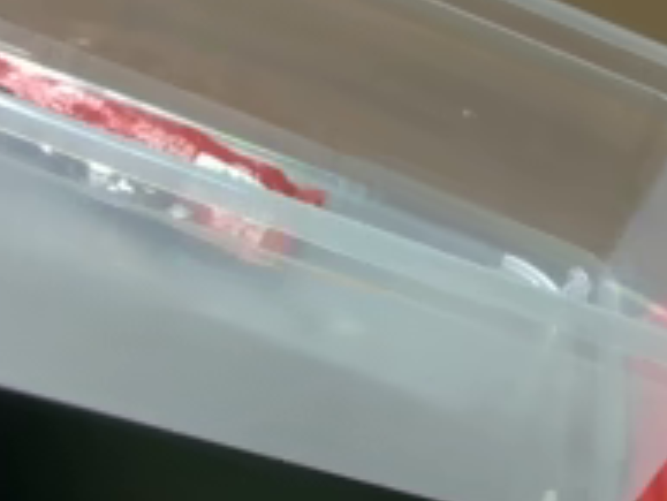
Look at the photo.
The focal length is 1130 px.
Question: What's the camera's distance to the point at x=126, y=450?
1: 41.9 in 2: 5.5 in 3: 10.9 in 4: 21.3 in
Answer: 3

Question: Checking: how far is the point at x=634, y=70 from my camera right now?
1: 30.8 in 2: 15.4 in
Answer: 2

Question: Which sits closer to the camera, the point at x=647, y=247 or the point at x=630, y=5, in this frame?
1: the point at x=647, y=247 2: the point at x=630, y=5
Answer: 1

